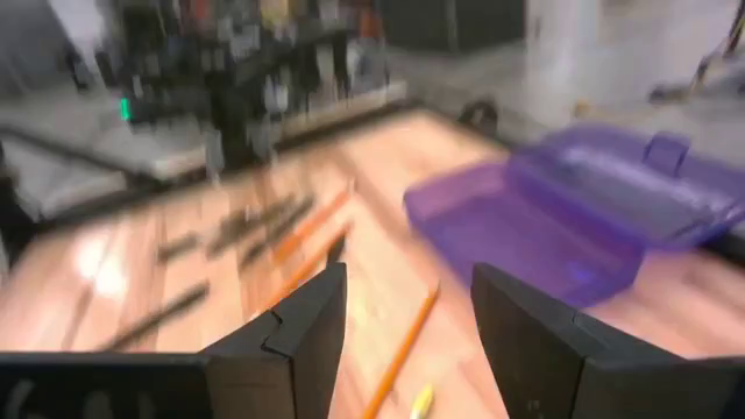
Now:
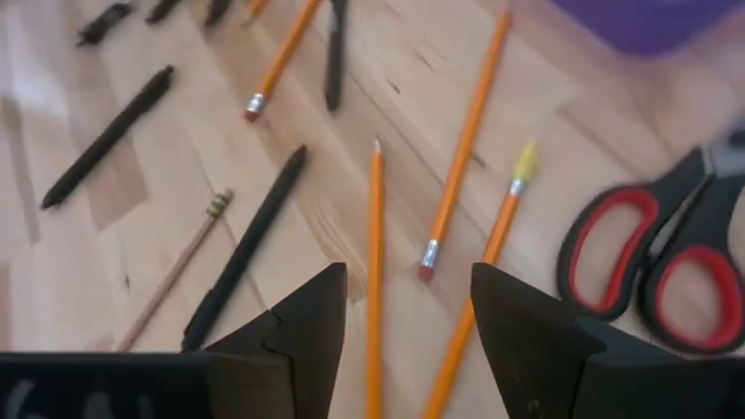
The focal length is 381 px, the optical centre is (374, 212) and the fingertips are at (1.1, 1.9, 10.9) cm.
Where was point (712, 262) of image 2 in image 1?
out of view
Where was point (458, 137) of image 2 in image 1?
[383, 374]
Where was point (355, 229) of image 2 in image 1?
out of view
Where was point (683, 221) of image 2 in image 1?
out of view
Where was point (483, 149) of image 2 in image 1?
[399, 387]
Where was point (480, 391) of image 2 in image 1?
out of view
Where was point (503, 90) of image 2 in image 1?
[422, 345]
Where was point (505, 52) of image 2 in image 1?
[430, 317]
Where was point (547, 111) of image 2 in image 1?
[449, 364]
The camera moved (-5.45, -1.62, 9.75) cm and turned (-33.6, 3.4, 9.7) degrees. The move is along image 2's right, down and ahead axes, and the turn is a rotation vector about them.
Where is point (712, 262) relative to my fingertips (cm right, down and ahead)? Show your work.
Match in image 1: out of view, so can't triangulate
Depth by eye ≈ 16.1 cm
Right of the camera ≈ 14.5 cm
Down from the camera ≈ 2.1 cm
Offset = (right, down, depth) − fingertips = (14.5, 2.1, 16.1) − (1.1, 1.9, 10.9) = (13.4, 0.2, 5.2) cm
If I closed now, would that point be between the fingertips? no
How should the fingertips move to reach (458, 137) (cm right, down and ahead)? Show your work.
Match in image 1: (383, 374)
Lens distortion: small
With the camera's turn undone = (383, 374) rotated by (33.6, -3.4, -9.7) degrees = (367, 140)
Disparity in x = 367 − 458 = -91 px
Pixels from centre = 367 − 374 = -7 px
Depth = (focal length × move right − pixels from centre × move ahead) / disparity = (381 × (-5.45) − (-7) × 9.75) / (-91) = (-2076.45 − (-68.25)) / (-91) = -2008.2 / (-91) = 22.1 cm
Right of the camera = (x − centre x) × depth / focal length = (458 − 374) × 22.1 / 381 = 4.9 cm
Down from the camera = (y − centre y) × depth / focal length = (137 − 212) × 22.1 / 381 = -4.4 cm
Offset = (right, down, depth) − fingertips = (4.9, -4.4, 22.1) − (1.1, 1.9, 10.9) = (3.8, -6.3, 11.2) cm
If I closed now, would that point be between the fingertips? no
